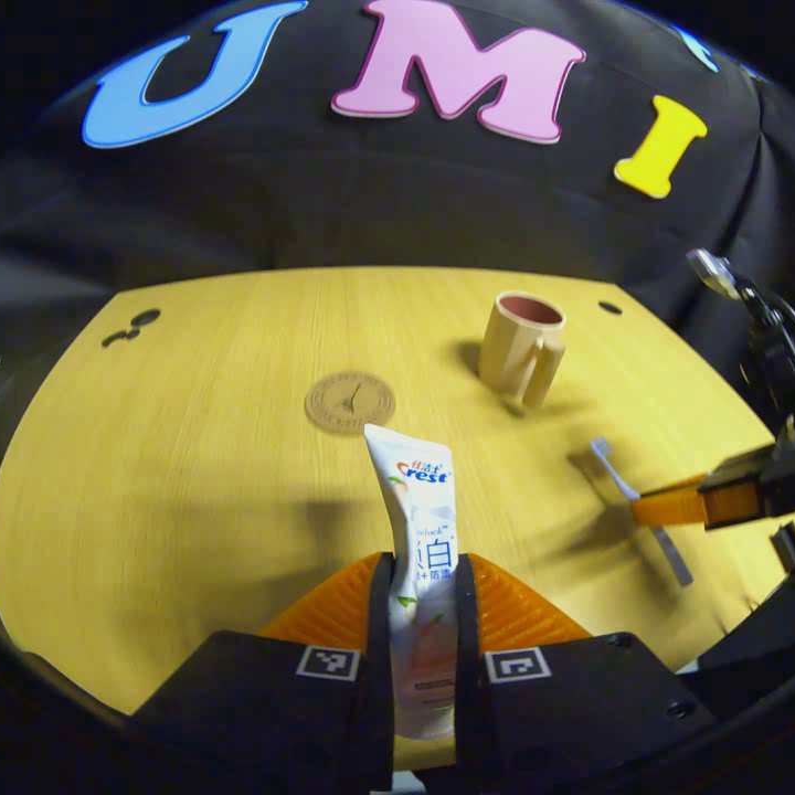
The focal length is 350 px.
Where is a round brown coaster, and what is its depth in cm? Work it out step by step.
Location: (349, 401)
Edges: (305, 403), (395, 403)
Size in pixels = 395 − 305 = 90 px
True size ≈ 9.1 cm
Distance = focal length × true size / size in pixels = 350 × 9.1 / 90 = 35.4 cm
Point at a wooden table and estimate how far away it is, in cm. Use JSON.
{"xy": [187, 487], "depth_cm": 23.8}
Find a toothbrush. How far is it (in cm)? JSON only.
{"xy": [670, 550], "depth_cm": 24.1}
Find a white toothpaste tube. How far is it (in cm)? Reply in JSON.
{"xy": [420, 520], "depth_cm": 12.9}
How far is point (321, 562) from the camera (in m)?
0.22
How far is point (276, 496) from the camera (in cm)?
25.3
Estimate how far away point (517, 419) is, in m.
0.36
